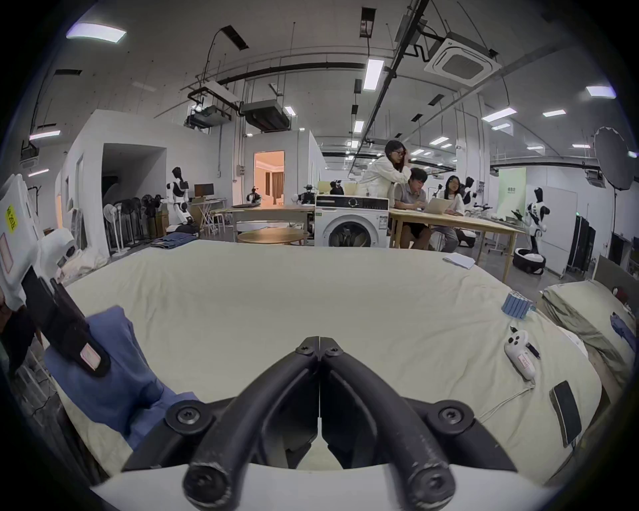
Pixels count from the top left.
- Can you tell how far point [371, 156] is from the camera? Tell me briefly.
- I'd say 768 cm.
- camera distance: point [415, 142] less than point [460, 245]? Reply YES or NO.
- NO
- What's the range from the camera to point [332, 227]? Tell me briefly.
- 149 cm from the camera.
